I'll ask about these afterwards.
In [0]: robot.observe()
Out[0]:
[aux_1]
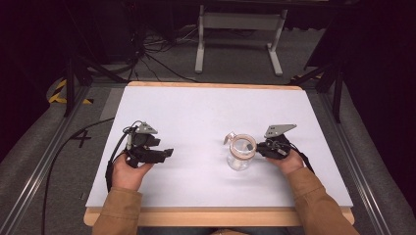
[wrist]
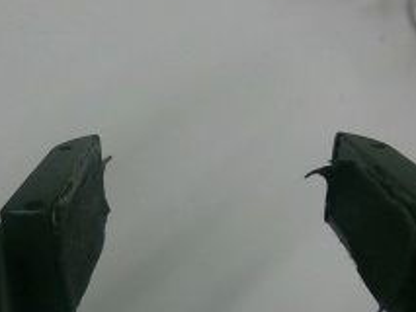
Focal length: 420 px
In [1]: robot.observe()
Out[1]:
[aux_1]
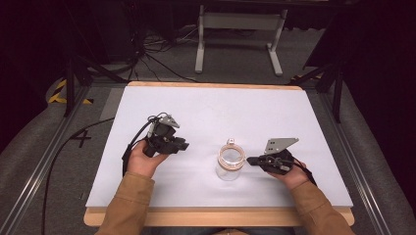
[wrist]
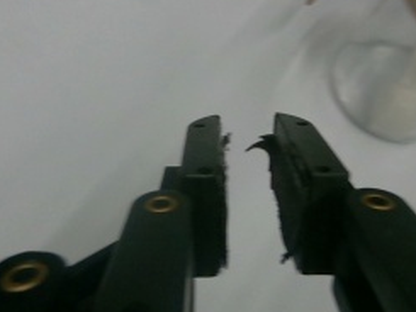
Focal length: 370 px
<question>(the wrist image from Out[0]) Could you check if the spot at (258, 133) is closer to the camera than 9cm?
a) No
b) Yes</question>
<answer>a</answer>
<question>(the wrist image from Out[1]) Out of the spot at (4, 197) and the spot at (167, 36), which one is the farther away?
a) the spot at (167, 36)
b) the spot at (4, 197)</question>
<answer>a</answer>
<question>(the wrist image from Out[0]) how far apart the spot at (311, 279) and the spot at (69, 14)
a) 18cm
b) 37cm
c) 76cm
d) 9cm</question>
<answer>a</answer>
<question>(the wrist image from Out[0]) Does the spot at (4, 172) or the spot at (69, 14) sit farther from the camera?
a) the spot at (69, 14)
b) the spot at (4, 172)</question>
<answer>a</answer>
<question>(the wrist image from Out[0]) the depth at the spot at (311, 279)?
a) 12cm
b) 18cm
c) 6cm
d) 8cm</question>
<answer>b</answer>
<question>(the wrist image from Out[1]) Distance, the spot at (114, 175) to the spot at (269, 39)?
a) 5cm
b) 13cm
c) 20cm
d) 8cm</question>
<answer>b</answer>
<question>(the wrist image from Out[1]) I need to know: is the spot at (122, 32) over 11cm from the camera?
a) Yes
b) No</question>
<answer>a</answer>
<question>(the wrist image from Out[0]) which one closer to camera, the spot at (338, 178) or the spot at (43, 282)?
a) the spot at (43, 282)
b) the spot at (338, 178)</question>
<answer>a</answer>
